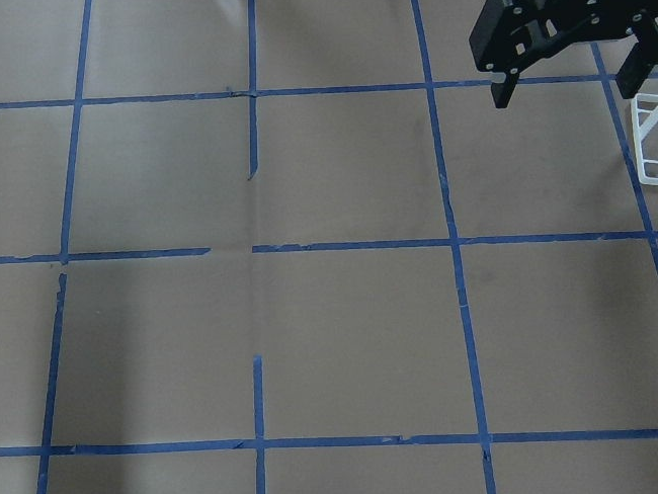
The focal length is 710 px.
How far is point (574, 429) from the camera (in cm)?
77.3
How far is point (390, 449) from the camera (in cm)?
77.2
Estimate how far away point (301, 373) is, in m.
0.812
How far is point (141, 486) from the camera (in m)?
0.773
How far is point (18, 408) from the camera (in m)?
0.819
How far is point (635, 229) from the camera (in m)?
0.866
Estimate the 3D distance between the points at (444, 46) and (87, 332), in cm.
62.9
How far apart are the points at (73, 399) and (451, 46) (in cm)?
69.8
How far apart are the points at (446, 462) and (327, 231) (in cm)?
30.6
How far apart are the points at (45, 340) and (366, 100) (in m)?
0.526
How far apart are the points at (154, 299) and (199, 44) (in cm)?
40.0
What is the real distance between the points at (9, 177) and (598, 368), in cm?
76.7
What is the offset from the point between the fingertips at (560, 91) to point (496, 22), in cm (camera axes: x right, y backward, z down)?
-7.5, 7.6, -2.5
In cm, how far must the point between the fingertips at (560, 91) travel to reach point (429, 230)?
37.1
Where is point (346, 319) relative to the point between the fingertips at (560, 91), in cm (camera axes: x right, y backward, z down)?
-10.9, -31.9, 19.4
